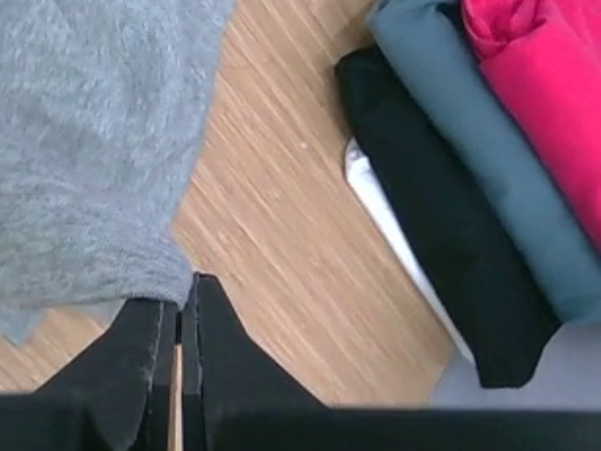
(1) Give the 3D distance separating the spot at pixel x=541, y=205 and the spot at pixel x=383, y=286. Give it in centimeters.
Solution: approx 10.5 centimeters
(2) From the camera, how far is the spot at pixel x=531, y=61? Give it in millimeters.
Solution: Looks like 424 millimeters.
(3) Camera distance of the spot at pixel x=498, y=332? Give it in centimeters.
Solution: Looks like 48.0 centimeters.
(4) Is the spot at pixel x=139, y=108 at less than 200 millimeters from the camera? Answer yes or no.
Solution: no
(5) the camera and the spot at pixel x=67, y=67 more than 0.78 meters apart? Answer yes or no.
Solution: no
